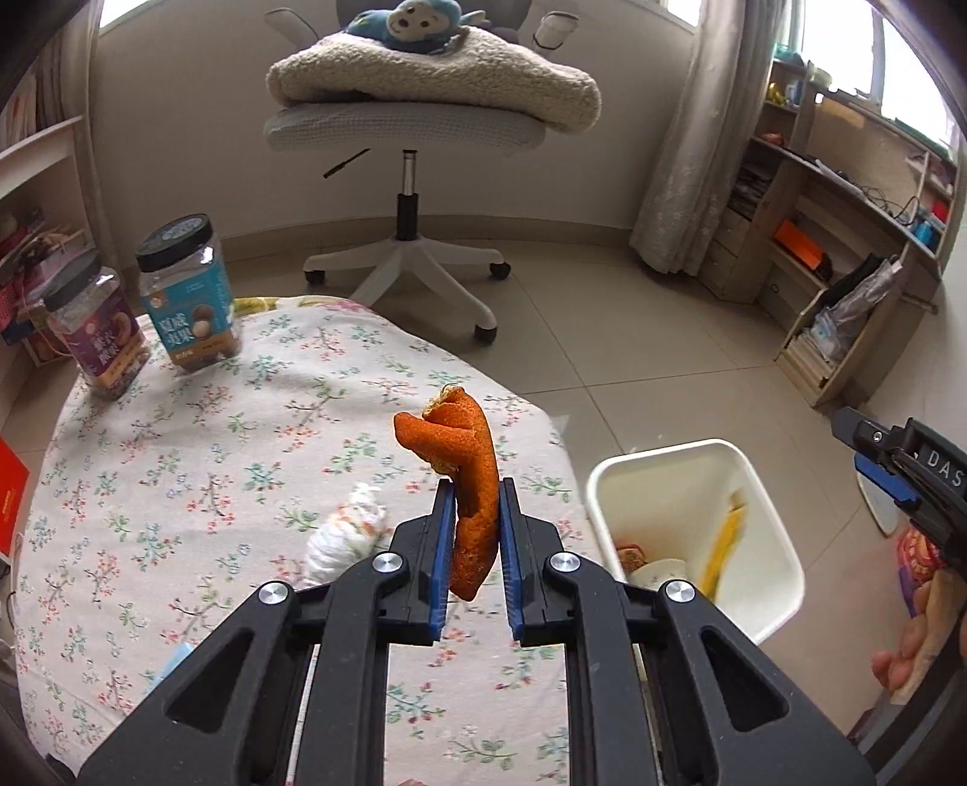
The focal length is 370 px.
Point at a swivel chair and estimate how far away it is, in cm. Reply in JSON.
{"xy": [417, 127], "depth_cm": 43.7}
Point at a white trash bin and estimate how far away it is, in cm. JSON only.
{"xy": [780, 532], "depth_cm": 27.9}
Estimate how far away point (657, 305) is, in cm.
109.5
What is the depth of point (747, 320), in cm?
118.0
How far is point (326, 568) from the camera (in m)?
0.215
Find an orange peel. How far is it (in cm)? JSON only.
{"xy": [466, 472], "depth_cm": 10.8}
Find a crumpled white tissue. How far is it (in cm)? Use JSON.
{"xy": [348, 535], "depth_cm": 22.7}
